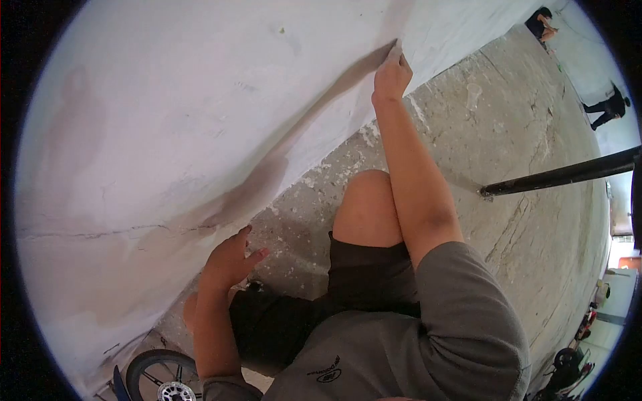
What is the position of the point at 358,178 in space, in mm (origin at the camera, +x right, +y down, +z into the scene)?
(45, -43, 343)

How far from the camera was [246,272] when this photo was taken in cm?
34.3

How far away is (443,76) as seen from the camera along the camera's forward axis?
798 mm

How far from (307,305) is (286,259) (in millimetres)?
267

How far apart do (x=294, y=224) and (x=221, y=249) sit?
405mm

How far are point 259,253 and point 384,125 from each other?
0.32 metres

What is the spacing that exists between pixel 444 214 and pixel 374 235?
116 mm

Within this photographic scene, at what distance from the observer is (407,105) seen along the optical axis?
784 millimetres

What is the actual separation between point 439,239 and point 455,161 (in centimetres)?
71.3

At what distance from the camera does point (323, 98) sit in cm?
34.3

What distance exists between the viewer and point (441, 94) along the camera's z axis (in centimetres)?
81.1

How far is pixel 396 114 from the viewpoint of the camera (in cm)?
29.4

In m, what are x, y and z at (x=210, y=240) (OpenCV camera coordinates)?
(-0.340, 0.104, 0.500)

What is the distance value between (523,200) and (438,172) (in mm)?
1054

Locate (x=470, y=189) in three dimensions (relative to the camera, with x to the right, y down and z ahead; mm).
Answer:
(629, -64, 784)

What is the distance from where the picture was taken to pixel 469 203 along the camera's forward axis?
2.549 feet

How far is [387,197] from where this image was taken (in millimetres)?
317

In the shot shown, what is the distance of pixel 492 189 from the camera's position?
2.262 ft
